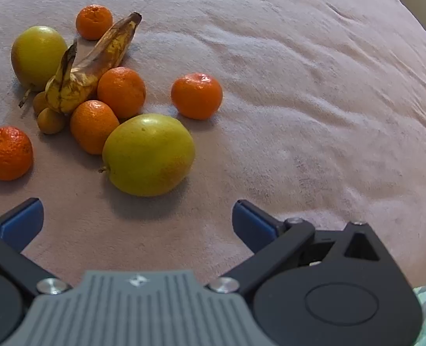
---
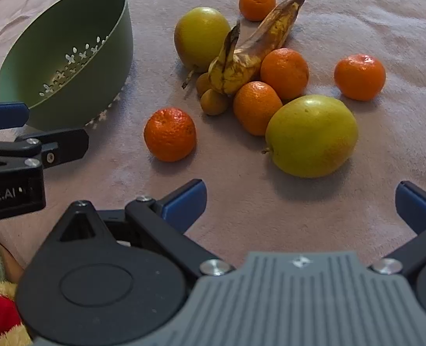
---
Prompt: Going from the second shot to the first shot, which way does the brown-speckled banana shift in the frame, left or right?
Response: Left

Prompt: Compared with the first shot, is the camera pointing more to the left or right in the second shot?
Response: Left

